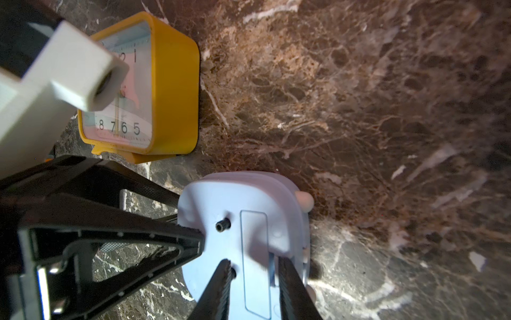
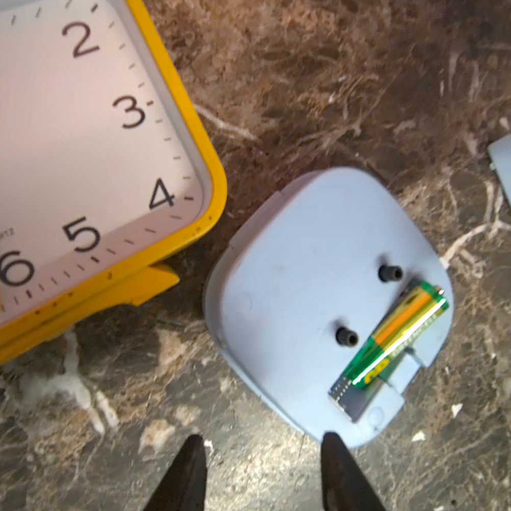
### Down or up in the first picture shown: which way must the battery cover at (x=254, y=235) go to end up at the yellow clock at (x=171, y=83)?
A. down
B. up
B

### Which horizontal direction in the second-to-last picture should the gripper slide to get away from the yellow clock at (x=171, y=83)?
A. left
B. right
B

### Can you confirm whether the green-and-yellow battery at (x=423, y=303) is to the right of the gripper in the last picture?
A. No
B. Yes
B

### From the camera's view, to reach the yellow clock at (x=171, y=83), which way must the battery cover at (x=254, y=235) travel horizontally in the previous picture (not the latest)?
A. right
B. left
B

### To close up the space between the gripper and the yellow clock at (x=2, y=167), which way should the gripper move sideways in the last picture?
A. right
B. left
B

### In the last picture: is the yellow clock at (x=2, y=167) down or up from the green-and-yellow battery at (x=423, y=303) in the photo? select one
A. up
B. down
A

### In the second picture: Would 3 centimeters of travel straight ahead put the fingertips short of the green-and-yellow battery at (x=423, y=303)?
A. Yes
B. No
A

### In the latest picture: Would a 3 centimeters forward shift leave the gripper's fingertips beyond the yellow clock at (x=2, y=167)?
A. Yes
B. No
B

